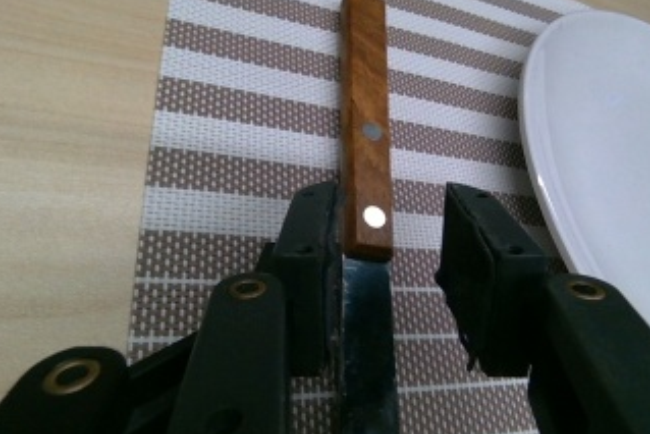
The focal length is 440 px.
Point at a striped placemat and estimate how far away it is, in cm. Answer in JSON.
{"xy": [245, 145], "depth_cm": 12.2}
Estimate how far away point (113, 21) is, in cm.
12.3
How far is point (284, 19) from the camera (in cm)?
14.9
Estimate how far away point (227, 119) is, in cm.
12.3
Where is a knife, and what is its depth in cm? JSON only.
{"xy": [367, 408], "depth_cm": 8.3}
